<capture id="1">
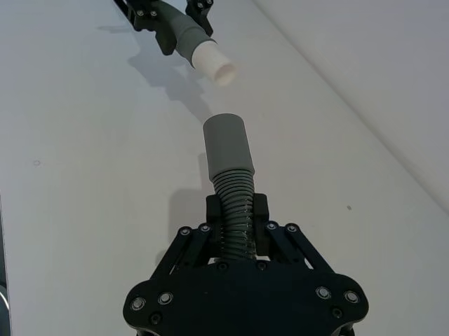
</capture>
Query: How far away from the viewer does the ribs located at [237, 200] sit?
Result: about 16.3 cm
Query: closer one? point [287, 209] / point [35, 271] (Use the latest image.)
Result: point [35, 271]
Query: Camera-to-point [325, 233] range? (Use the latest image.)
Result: about 30.8 cm
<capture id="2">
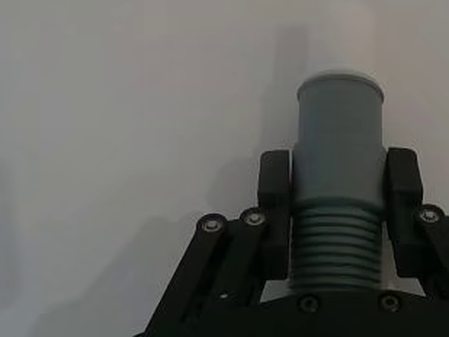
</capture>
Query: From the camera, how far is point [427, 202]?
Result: about 16.8 cm
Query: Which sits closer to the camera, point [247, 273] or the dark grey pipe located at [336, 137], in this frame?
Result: point [247, 273]
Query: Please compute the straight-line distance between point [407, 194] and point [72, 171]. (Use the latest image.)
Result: about 11.3 cm
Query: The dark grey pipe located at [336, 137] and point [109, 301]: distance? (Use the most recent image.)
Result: about 8.5 cm
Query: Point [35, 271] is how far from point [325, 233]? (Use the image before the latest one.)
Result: about 27.6 cm
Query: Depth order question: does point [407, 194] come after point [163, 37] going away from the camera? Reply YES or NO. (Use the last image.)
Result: NO
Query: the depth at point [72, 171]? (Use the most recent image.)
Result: about 20.4 cm
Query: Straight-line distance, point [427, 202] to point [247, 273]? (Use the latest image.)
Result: about 6.5 cm
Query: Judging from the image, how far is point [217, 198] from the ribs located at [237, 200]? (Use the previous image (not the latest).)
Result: about 1.2 cm
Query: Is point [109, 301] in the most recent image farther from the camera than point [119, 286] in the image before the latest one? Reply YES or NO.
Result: NO
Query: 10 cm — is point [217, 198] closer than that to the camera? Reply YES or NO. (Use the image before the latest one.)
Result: NO
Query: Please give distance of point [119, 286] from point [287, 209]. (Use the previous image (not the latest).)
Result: about 18.9 cm
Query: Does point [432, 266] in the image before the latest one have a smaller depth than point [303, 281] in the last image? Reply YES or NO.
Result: NO
